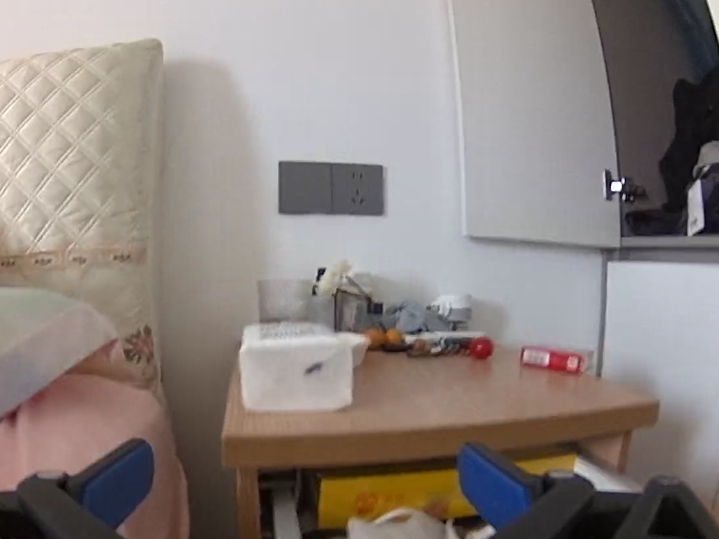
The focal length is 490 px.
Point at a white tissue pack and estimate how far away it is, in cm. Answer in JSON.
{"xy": [290, 364], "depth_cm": 38.8}
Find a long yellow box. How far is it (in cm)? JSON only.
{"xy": [372, 495], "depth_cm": 40.1}
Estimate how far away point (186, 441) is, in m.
0.80
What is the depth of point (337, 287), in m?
0.72
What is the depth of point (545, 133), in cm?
78.1
